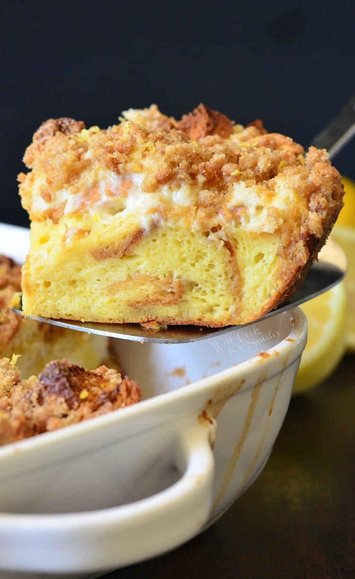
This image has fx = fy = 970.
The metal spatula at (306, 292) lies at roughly 29.4 cm from the camera.
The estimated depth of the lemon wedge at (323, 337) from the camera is 36.7 cm.
